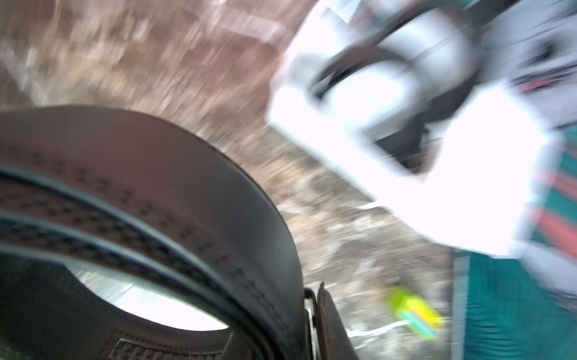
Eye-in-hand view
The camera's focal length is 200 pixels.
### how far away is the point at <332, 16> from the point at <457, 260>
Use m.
0.37

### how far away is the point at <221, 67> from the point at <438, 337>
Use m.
0.48

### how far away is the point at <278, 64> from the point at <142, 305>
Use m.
0.32

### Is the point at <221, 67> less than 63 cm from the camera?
Yes

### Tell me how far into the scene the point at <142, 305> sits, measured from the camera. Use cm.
22

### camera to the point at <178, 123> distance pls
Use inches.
10

